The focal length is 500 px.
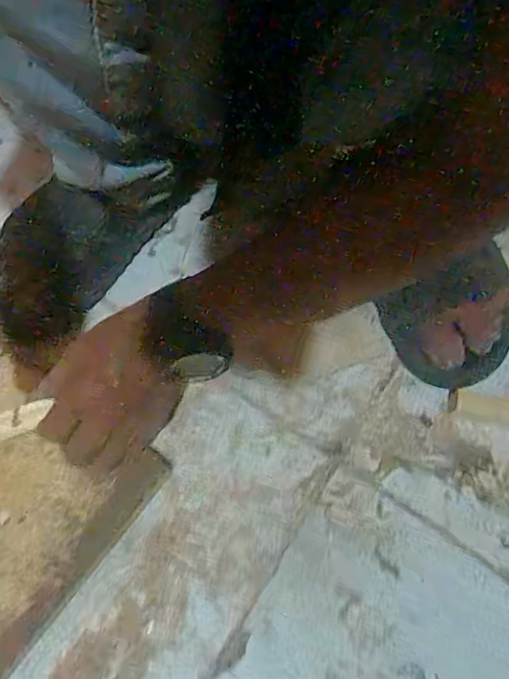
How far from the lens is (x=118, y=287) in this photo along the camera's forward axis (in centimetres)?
47.4

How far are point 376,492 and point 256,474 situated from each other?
89mm

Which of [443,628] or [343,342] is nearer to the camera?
[443,628]

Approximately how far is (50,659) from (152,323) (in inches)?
8.88

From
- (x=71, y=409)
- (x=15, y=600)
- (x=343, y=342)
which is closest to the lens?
(x=15, y=600)

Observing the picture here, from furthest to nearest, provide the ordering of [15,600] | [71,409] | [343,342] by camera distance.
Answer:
[343,342] → [71,409] → [15,600]

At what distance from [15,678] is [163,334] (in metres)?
0.235

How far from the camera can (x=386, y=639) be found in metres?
0.349

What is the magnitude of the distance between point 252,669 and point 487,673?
0.148 m

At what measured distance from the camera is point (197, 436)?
401 mm

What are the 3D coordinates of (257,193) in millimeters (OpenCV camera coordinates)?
(2, -105, 352)

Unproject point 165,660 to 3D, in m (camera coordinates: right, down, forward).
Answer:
(-0.057, 0.201, 0.334)

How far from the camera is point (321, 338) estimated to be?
44.4cm

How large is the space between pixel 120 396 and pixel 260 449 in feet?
0.379

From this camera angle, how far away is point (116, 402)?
0.379 m

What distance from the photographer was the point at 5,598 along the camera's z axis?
331 millimetres

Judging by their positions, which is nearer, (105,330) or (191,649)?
(191,649)

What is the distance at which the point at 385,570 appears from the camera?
0.367 meters

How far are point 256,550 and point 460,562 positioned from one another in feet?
0.468

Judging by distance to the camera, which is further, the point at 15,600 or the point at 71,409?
the point at 71,409

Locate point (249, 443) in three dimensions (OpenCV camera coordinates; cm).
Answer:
(-0.5, 7.9, 40.2)

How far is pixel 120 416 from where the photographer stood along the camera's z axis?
37.7cm

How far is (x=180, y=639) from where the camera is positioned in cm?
34.1
